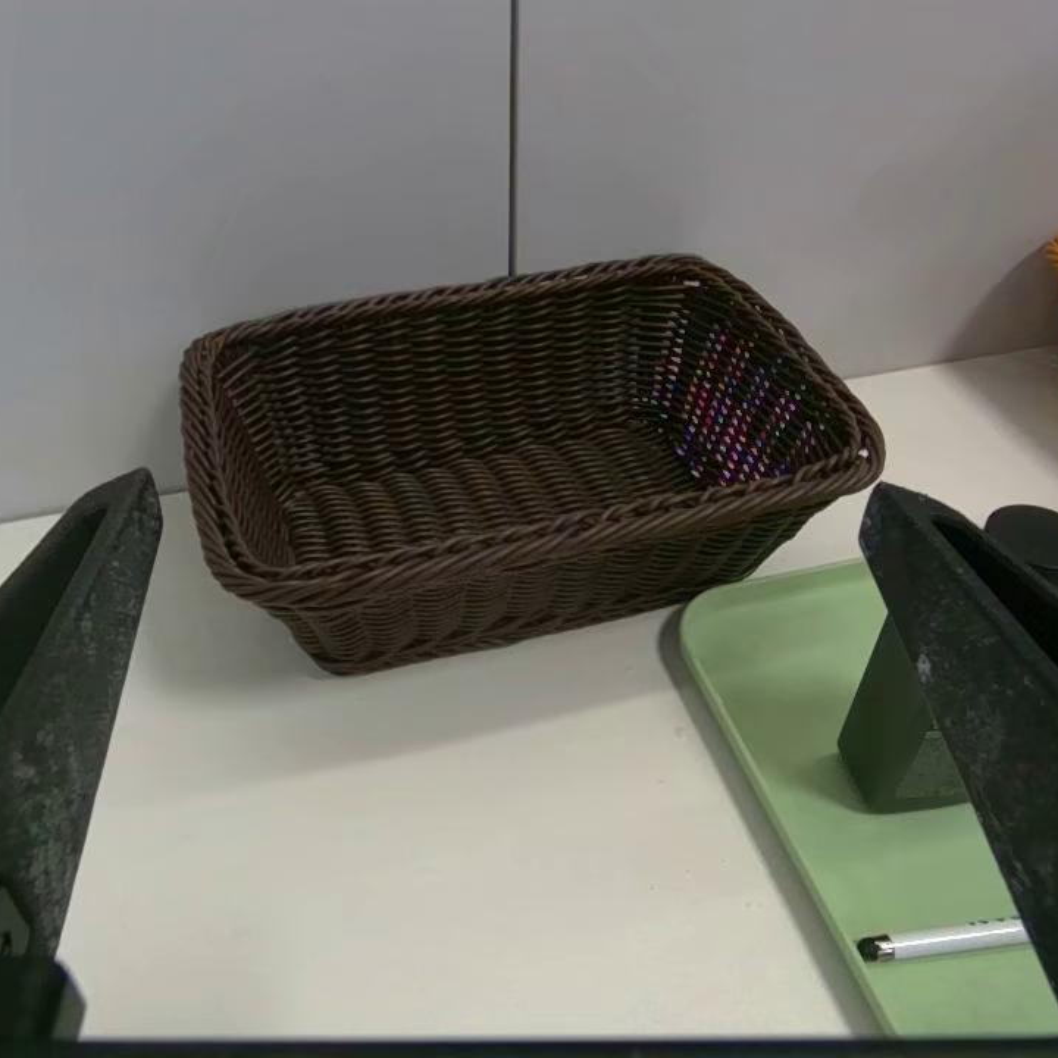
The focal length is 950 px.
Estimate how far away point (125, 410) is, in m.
0.516
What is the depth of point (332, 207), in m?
0.465
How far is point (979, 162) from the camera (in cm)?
52.6
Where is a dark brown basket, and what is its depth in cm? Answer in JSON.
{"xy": [526, 454], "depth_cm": 55.3}
